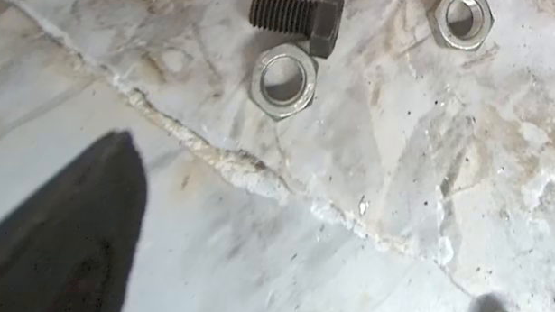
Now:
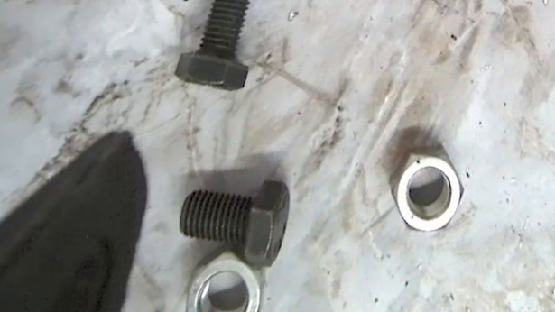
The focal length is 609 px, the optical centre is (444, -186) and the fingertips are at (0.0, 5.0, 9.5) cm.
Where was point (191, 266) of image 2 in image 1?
[251, 57]
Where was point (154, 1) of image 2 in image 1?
out of view
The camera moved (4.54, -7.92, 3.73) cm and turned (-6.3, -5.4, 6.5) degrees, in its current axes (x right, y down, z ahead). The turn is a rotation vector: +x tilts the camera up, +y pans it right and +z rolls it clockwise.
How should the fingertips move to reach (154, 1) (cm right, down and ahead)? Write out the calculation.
Match in image 1: out of view, so can't triangulate
Depth ≈ 23.1 cm
Right of the camera ≈ -11.0 cm
Down from the camera ≈ 6.6 cm
Offset = (right, down, depth) - fingertips = (-11.0, 6.6, 23.1) - (0.0, 5.0, 9.5) = (-11.0, 1.6, 13.6) cm
Would closing now pinch that exact spot? no
